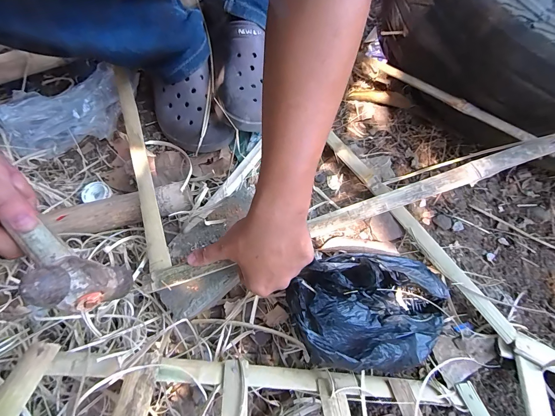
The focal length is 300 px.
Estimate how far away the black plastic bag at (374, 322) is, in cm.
35.9
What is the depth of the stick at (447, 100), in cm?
39.9
